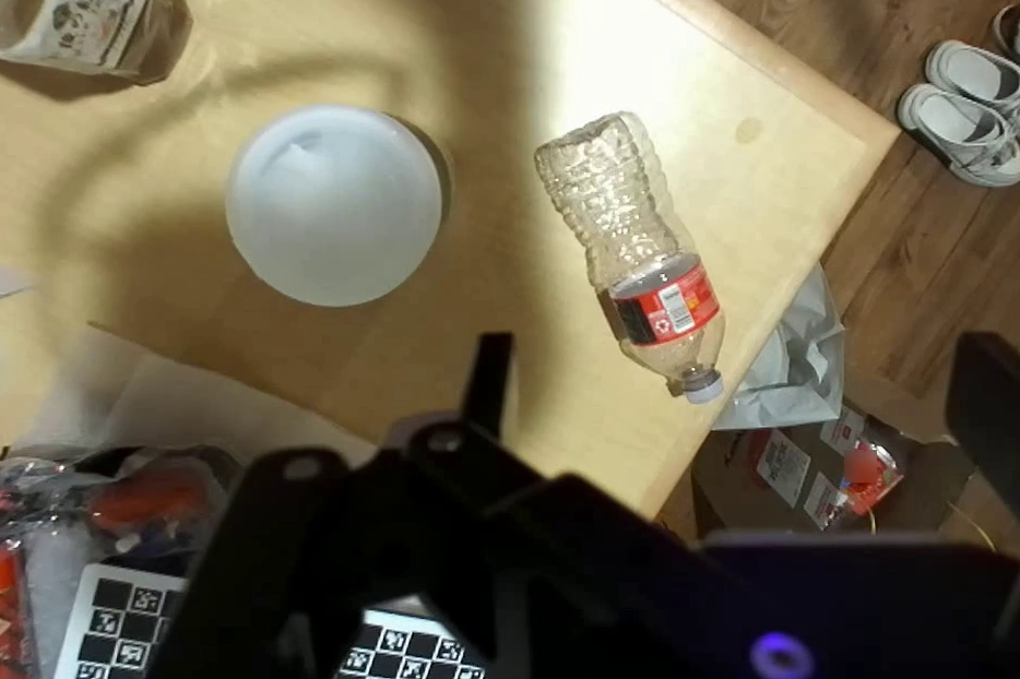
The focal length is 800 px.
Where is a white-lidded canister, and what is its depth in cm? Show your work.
Position in the image: (333, 205)
Opposite edges: (227, 188), (441, 223)
Size in the image = √((441 − 227)² + (223 − 188)²) = 217 px
True size ≈ 8.4 cm
Depth = focal length × true size / size in the image = 800 × 8.4 / 217 = 31.0 cm
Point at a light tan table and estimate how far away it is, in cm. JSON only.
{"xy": [782, 139], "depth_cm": 56.5}
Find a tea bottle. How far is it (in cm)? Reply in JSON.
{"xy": [92, 13], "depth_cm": 37.4}
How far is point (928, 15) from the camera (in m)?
1.38
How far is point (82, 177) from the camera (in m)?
0.51
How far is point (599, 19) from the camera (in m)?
0.53
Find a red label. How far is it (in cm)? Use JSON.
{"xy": [665, 301], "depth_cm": 52.1}
